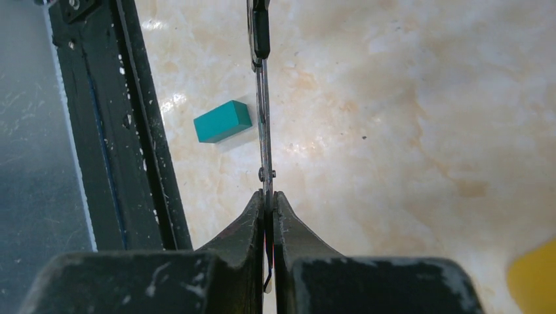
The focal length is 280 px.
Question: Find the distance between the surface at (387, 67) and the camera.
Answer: 23.3cm

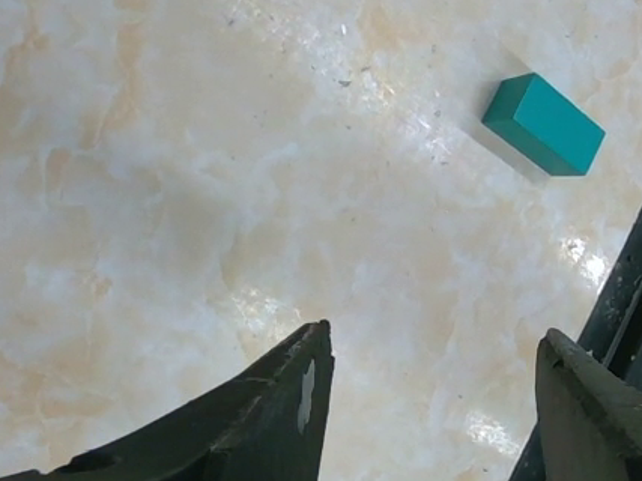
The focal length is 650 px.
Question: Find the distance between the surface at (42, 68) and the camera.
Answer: 24.2cm

